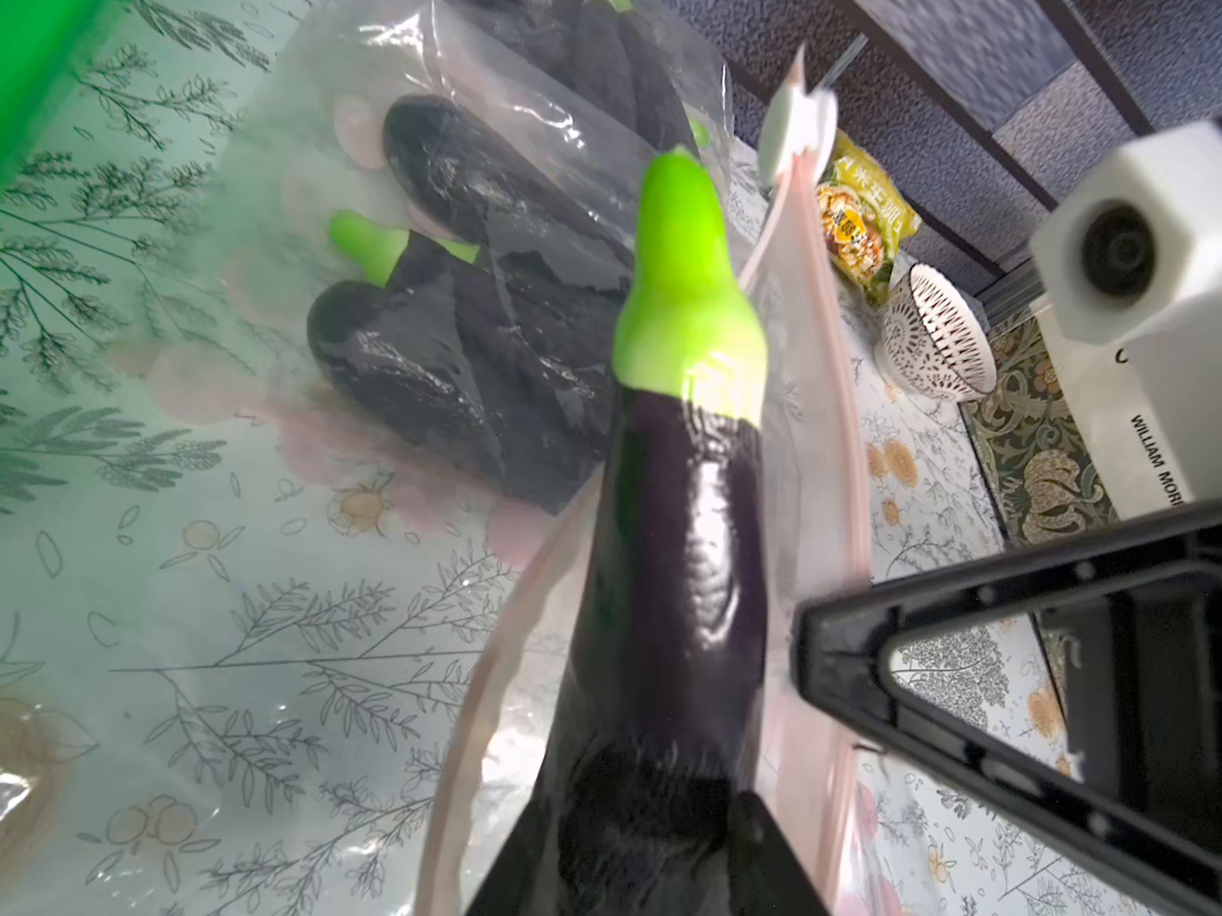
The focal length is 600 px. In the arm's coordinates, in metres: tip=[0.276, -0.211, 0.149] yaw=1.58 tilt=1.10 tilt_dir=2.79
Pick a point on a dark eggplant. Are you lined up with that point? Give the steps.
Dark eggplant: pixel (463, 174)
Going straight down, the gripper lands at: (636, 819)
Offset right in the picture ≈ -0.029 m
Offset up in the picture ≈ 0.225 m
Picture right, in the arm's axes = (cos(yaw), sin(yaw)) = (cos(1.58), sin(1.58)) = (-0.009, 1.000)
Picture up, in the arm's axes = (-sin(yaw), cos(yaw)) = (-1.000, -0.009)
Move = offset right * picture right + offset up * picture up = -0.029 * (-0.009, 1.000) + 0.225 * (-1.000, -0.009) = (-0.225, -0.031) m
New position = tip + move = (0.276, -0.211) + (-0.225, -0.031) = (0.051, -0.242) m
Length of the move = sqrt((-0.225)^2 + (-0.031)^2) = 0.227 m
Lined up (within 0.02 m)? 0.227 >= 0.02, so no
